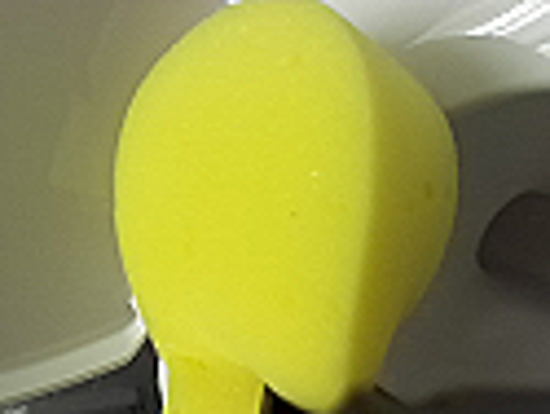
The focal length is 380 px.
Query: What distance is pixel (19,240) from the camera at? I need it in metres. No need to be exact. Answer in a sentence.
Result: The distance from the camera to pixel (19,240) is 0.21 m.
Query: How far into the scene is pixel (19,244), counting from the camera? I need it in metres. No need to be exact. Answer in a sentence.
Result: Along the camera's viewing axis, pixel (19,244) is 0.21 m out.
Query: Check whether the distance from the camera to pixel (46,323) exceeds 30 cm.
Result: No
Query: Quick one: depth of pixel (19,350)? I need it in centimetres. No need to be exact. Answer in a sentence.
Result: The estimated depth of pixel (19,350) from the camera is 24 cm.
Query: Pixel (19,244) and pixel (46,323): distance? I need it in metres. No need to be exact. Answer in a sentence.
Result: The segment joining pixel (19,244) and pixel (46,323) has a length of 0.06 m.
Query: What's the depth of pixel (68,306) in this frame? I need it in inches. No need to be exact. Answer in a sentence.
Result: From the lens, pixel (68,306) is about 10 in away.
